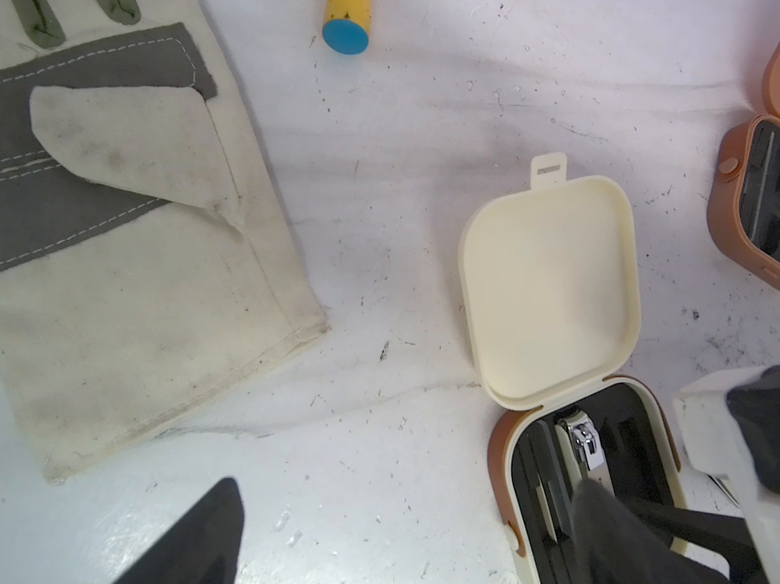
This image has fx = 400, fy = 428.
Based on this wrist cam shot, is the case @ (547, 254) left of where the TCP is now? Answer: nope
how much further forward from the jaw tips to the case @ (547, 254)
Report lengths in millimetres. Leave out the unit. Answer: 141
